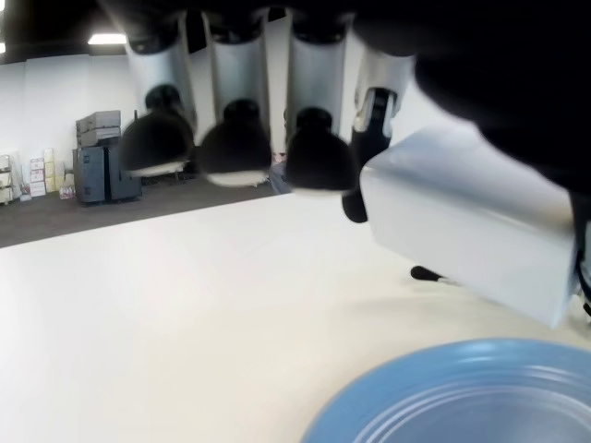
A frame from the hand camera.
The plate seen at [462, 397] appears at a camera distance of 0.167 m.
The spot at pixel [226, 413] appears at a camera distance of 0.171 m.
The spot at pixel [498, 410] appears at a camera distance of 0.155 m.
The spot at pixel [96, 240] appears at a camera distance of 0.468 m.
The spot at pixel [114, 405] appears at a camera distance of 0.167 m.
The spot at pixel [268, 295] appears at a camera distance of 0.319 m.
